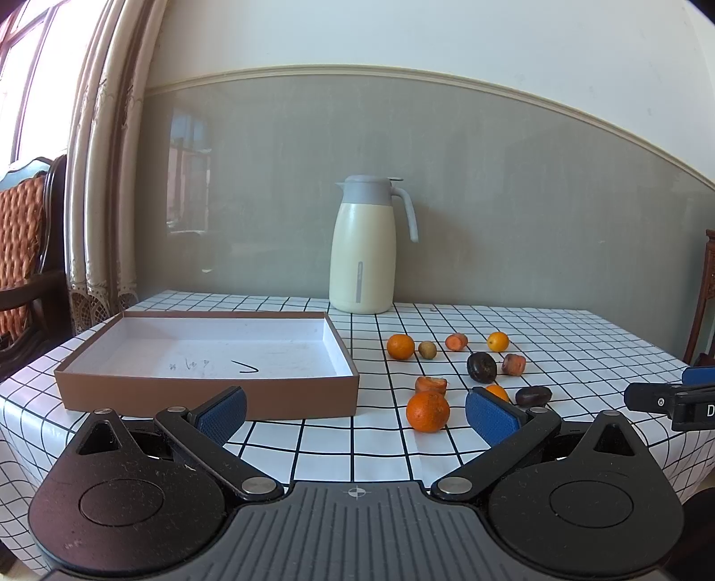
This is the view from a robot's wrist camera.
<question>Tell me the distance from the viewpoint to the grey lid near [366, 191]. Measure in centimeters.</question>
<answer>Its depth is about 60.7 cm.</answer>
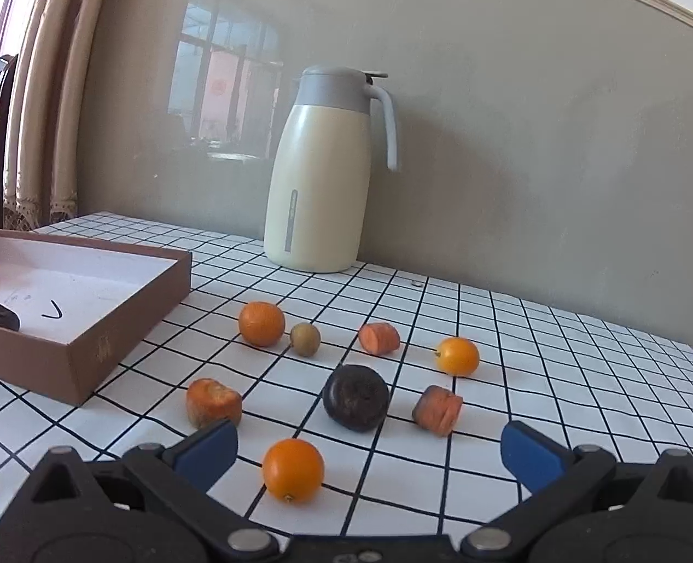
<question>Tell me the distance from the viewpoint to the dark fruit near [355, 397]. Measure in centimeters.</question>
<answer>Its depth is about 24.2 cm.</answer>
